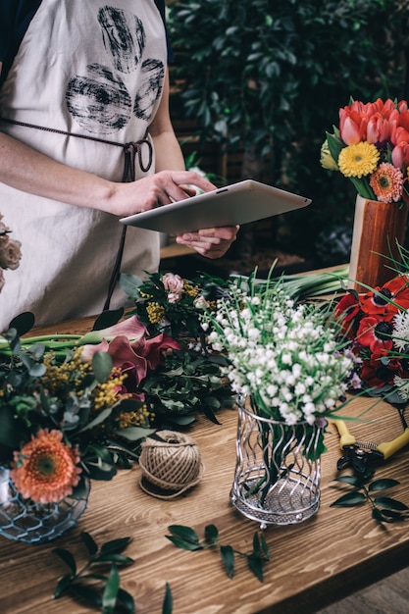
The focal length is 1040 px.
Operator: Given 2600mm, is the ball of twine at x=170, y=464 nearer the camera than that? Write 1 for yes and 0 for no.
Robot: 1
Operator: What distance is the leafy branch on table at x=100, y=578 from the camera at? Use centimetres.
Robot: 105.9cm
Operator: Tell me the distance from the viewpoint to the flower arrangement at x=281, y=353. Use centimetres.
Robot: 109.4cm
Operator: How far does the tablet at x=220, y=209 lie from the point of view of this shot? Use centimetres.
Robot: 142.9cm
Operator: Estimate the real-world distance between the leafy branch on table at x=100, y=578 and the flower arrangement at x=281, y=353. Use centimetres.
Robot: 29.6cm
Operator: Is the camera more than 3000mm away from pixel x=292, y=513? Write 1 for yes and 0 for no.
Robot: 0
